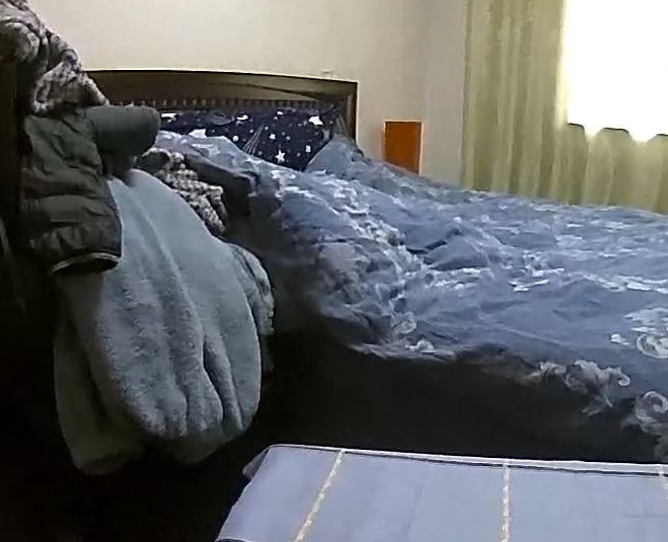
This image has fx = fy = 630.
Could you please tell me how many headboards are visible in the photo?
One headboard.
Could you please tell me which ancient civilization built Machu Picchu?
Machu Picchu was built by the Inca civilization.
Is the point at (513, 163) or the point at (639, 90) the nearer one?
The point at (639, 90)
Is the point at (240, 25) more remote from the camera than the bed at (508, 294)? (Y/N)
Y
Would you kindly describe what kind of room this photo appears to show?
It appears to show a bedroom.
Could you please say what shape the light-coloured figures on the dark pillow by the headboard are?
Mostly star-shaped.
